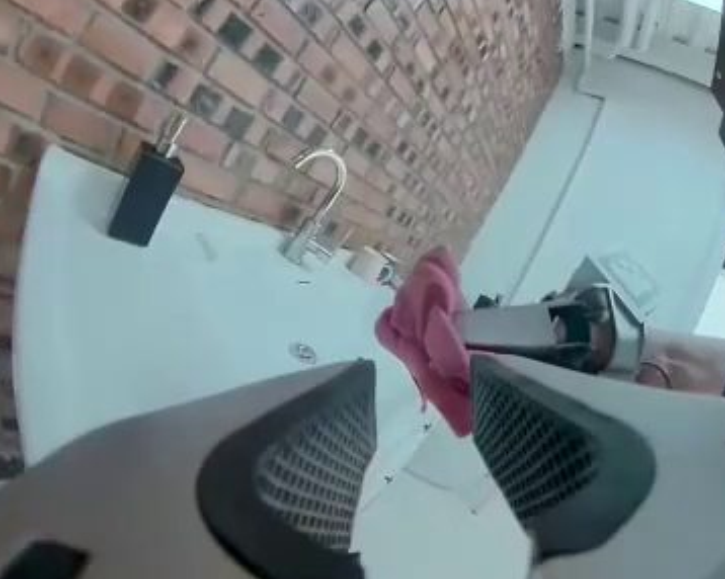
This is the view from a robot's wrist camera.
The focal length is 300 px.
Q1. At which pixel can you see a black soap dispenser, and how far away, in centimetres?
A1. (146, 197), 40cm

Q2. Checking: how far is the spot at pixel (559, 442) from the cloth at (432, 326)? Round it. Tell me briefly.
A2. I'd say 13cm.

